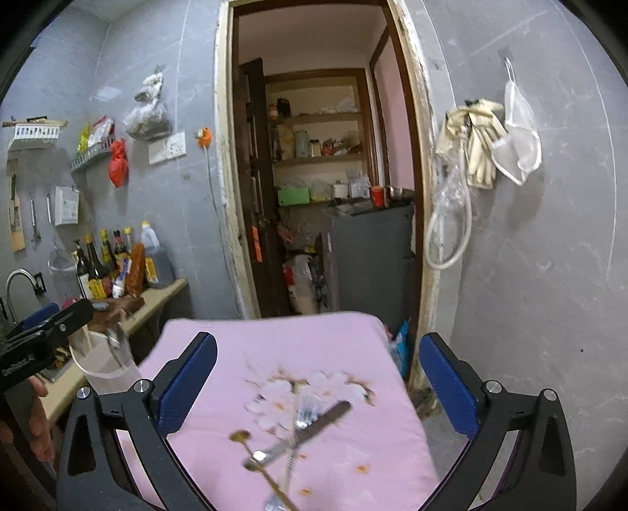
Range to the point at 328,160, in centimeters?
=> 197.4 cm or so.
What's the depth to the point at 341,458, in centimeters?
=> 20.7 cm or so.
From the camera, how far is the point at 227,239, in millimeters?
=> About 800 mm from the camera.
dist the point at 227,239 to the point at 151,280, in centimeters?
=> About 33.2 cm apart.
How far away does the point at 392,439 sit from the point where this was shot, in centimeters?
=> About 22.3 cm from the camera.
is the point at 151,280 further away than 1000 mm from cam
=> no
